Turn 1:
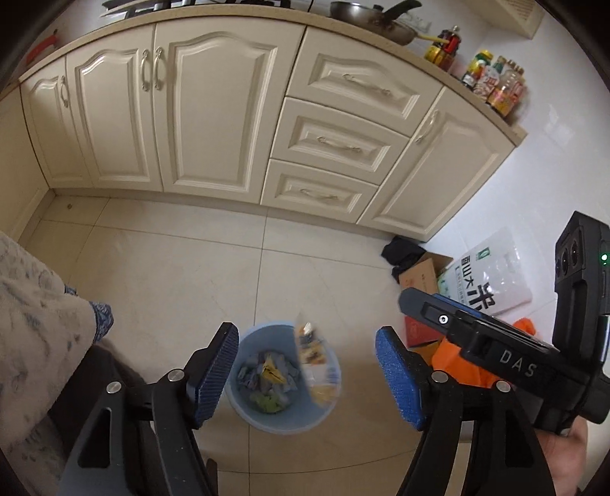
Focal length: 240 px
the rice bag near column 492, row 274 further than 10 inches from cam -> yes
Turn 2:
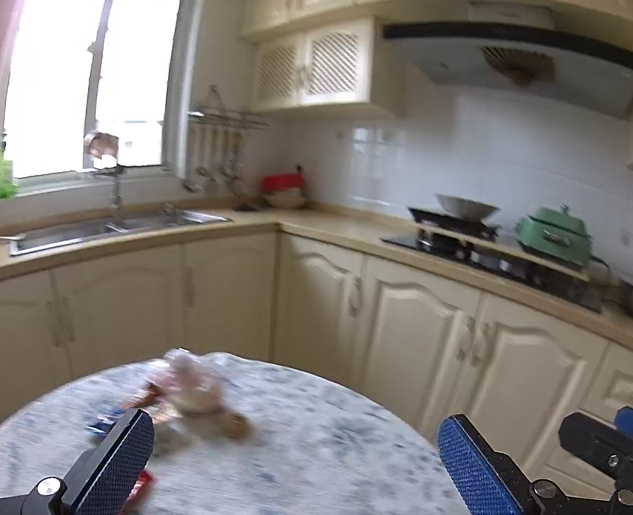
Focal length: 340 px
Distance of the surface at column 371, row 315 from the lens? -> 47.2 inches
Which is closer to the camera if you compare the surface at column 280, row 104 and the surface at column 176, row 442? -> the surface at column 176, row 442
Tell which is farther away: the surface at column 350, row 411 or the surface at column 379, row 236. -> the surface at column 379, row 236
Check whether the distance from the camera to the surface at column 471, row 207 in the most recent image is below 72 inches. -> yes
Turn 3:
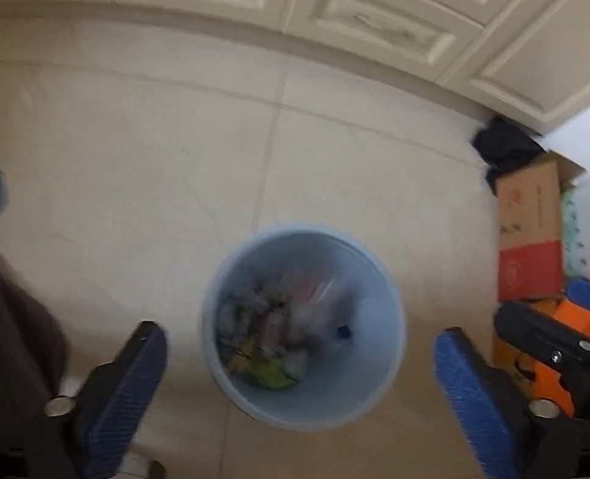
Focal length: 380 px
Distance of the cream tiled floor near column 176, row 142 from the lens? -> 27.6 inches
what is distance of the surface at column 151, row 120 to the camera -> 27.4 inches
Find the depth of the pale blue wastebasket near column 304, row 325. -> 24.7 inches
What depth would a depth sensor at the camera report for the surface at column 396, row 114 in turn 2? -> 61.2 inches
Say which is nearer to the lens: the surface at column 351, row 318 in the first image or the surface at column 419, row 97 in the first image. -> the surface at column 419, row 97 in the first image
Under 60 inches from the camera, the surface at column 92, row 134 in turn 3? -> yes
